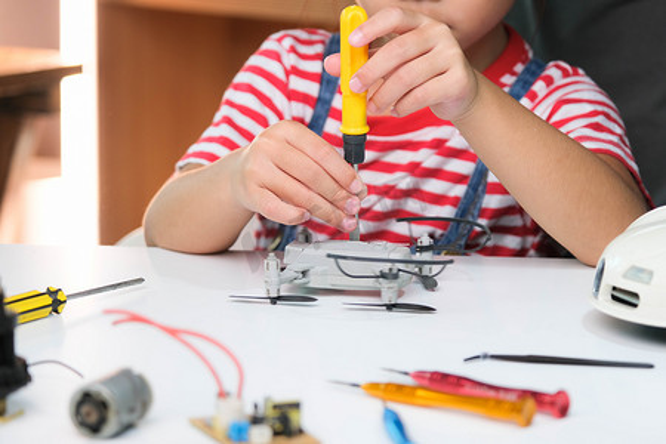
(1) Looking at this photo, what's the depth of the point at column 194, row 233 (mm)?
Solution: 1272 millimeters
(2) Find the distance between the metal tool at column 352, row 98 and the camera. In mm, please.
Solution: 1083 millimeters
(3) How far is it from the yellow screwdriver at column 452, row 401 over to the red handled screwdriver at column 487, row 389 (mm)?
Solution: 28 millimeters
